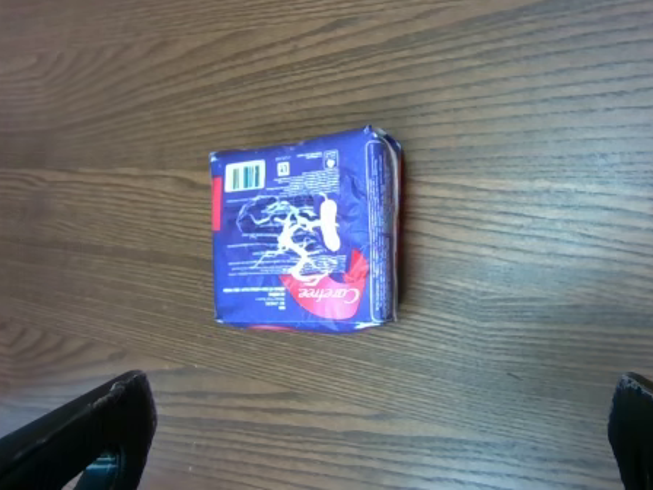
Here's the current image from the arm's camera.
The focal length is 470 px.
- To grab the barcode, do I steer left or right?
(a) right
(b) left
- b
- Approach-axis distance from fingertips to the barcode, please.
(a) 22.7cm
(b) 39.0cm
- a
